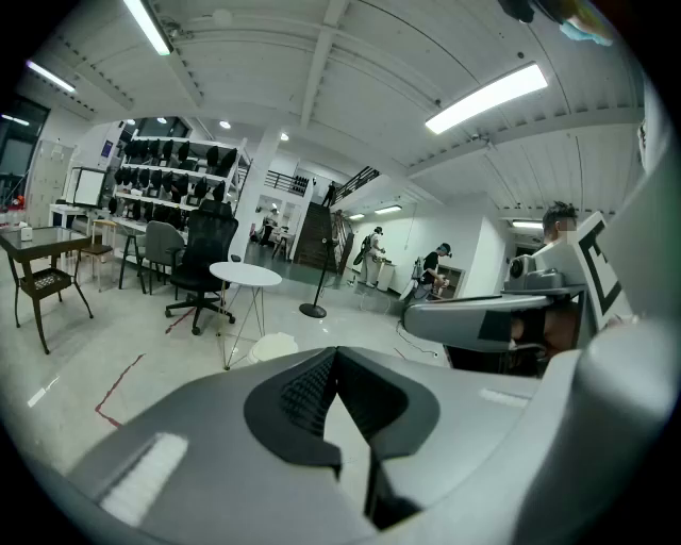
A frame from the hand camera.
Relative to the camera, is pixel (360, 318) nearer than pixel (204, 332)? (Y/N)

N.

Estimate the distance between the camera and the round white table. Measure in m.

Approximately 0.94 meters.

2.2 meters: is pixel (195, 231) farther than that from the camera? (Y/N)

N.

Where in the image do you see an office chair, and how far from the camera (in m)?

(203, 267), 1.32 meters

